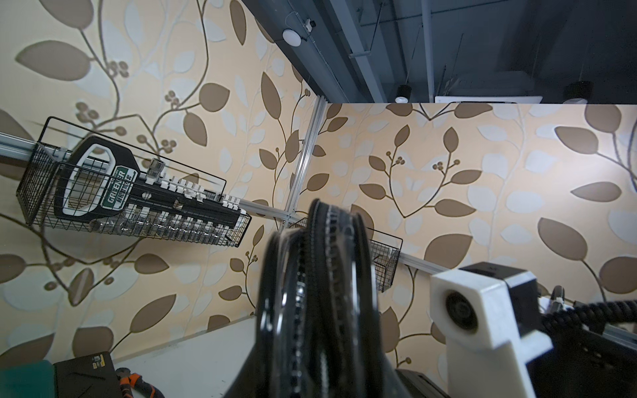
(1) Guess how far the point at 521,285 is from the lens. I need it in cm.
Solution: 12.2
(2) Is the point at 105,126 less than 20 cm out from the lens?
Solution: No
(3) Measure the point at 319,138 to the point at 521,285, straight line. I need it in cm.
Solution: 94.8
